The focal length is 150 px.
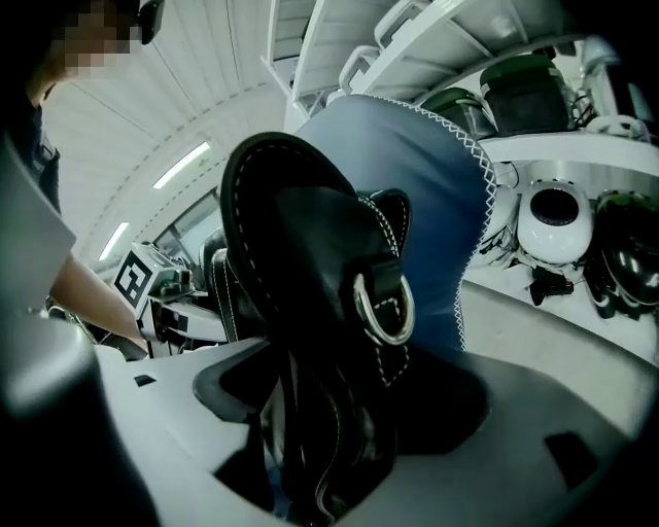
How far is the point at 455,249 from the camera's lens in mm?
159

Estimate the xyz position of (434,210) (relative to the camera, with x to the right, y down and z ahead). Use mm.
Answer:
(116, -60, 151)

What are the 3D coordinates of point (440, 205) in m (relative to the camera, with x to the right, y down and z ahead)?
(0.120, -0.063, 0.143)

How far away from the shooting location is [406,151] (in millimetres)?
143

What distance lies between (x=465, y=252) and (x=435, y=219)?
57 millimetres

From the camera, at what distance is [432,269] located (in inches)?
7.66

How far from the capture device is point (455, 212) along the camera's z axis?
0.136m

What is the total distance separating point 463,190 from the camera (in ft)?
0.387

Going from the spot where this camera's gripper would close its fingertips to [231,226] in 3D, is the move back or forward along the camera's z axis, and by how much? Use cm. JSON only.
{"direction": "back", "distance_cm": 4.2}

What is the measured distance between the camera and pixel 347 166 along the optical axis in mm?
198

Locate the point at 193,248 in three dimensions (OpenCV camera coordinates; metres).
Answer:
(-3.792, -0.414, 3.477)

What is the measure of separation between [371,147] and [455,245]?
16.1 cm

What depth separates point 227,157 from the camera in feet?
9.646

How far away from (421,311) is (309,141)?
347 millimetres

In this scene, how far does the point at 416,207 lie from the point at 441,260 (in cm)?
7.9

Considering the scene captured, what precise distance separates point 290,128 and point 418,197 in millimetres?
4610

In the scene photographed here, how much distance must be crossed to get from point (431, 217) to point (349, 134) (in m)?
0.160

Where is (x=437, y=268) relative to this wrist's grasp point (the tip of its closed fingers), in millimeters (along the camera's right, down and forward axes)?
(154, -47, 84)

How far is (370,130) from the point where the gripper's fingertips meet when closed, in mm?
242

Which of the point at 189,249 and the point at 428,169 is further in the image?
the point at 189,249

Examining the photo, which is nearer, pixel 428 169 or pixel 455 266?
pixel 428 169

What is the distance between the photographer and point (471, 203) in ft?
0.391

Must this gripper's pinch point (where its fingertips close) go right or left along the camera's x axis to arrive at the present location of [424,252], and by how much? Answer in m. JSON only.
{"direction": "right", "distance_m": 0.131}

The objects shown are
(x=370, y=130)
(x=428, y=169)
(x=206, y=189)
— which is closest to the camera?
(x=428, y=169)

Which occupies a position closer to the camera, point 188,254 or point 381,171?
point 381,171

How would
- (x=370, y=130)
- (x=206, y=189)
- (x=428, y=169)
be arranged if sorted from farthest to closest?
(x=206, y=189), (x=370, y=130), (x=428, y=169)

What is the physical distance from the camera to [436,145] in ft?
0.372
